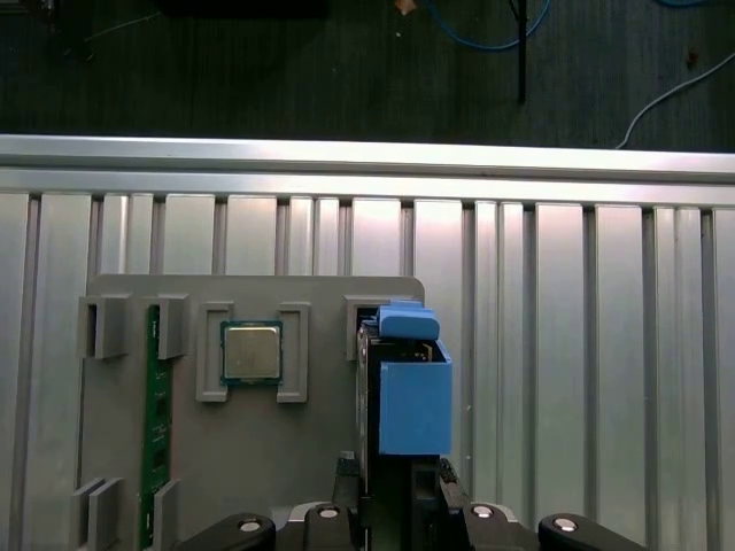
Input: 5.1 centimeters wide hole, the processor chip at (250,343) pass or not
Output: Yes
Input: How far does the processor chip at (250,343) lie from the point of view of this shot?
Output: 0.263 meters
